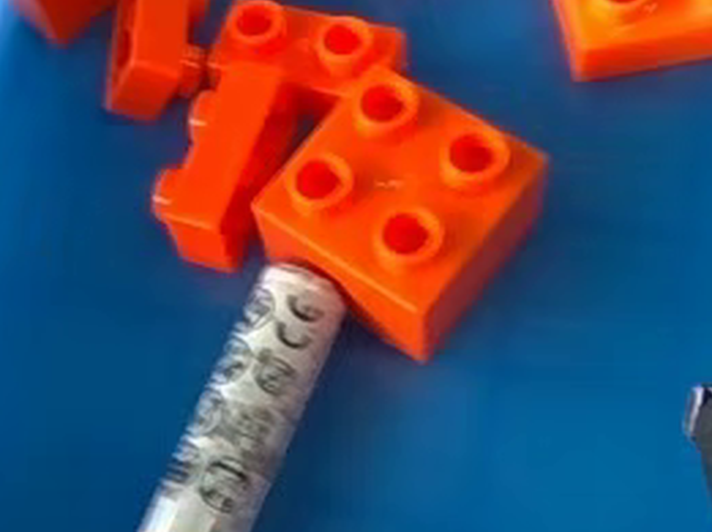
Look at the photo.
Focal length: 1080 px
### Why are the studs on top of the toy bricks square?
They are round, not square.

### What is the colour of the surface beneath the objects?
The surface is blue.

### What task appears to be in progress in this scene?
Handling or sorting toy bricks

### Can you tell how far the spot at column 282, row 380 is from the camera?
about 144 mm

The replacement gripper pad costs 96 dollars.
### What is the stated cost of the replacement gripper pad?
The replacement gripper pad costs 96 dollars.

